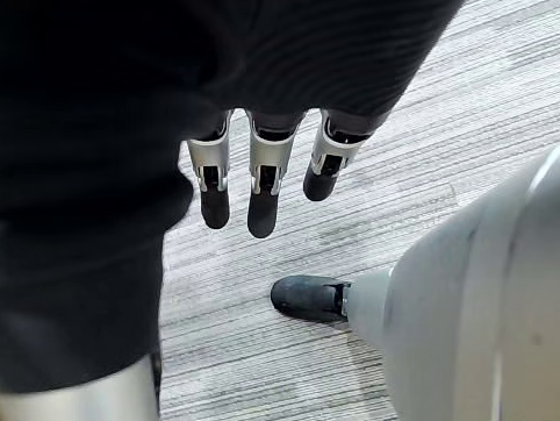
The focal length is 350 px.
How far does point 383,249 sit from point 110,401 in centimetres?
54.3

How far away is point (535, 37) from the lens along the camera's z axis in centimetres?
63.9

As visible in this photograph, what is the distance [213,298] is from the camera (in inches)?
22.68

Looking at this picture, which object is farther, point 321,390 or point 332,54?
point 321,390

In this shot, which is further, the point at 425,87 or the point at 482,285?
the point at 425,87

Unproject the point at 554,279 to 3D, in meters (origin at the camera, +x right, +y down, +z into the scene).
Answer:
(0.082, 0.021, 0.114)

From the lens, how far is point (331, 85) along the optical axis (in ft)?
0.245

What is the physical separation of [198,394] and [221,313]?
13.6 cm

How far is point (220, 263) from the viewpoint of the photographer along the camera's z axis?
593 millimetres

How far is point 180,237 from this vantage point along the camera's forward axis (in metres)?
0.619

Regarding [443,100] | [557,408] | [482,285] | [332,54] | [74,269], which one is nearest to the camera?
[74,269]

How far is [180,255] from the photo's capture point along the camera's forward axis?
1.998 ft

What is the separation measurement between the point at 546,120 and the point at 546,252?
1.928 ft

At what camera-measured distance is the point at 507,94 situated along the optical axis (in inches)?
24.17

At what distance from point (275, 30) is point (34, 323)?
5.7 centimetres

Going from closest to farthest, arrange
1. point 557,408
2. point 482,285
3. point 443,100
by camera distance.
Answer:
point 557,408 < point 482,285 < point 443,100

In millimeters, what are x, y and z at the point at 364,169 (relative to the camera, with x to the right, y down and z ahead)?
(136, -65, 609)

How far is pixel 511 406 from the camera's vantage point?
12.2 cm

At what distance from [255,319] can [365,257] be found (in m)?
0.200

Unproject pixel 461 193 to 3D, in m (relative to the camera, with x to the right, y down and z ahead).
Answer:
(0.272, -0.022, 0.572)

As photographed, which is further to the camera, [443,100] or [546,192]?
[443,100]

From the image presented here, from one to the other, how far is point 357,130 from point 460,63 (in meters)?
0.629

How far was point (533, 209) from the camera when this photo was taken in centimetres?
12.7
